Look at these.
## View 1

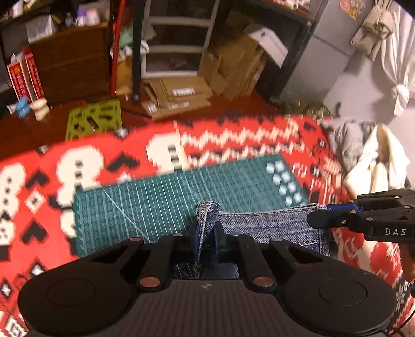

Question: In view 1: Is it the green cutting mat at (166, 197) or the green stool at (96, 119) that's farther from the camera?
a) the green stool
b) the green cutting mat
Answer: a)

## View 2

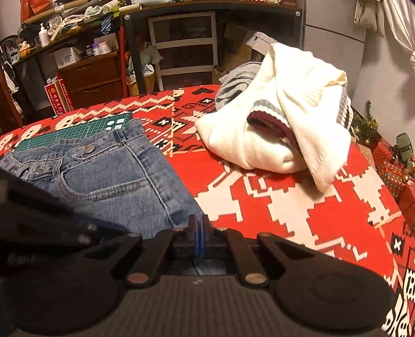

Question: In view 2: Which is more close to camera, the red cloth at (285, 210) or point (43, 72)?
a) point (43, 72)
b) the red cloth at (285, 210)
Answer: b)

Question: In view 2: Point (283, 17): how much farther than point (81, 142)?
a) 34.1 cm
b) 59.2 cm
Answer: b)

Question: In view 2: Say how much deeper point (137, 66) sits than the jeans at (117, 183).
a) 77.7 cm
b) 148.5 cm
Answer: a)

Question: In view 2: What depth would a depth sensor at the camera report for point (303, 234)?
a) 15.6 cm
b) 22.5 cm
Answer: a)

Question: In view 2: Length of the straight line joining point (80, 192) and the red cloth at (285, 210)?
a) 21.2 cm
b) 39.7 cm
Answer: a)

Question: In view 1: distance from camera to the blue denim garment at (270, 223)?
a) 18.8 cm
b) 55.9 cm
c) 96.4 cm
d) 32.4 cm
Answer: a)

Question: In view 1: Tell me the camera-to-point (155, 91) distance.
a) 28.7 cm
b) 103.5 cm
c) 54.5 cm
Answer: b)

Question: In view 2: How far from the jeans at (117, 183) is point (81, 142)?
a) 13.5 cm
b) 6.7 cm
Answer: a)

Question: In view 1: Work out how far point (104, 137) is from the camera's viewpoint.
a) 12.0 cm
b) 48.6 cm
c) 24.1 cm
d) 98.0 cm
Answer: c)

